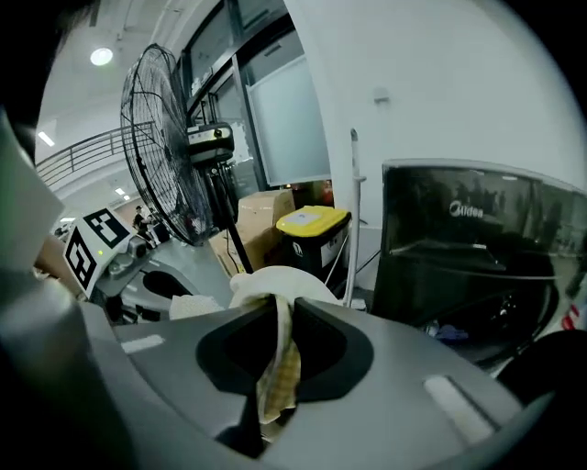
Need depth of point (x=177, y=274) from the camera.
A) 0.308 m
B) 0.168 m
B)
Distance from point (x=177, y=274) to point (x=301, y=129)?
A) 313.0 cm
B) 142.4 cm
B)
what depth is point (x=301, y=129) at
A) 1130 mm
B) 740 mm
A)
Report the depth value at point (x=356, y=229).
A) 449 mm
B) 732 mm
A)
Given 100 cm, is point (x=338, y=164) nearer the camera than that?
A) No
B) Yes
B)
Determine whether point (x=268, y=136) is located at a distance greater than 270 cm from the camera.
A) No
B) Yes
A)
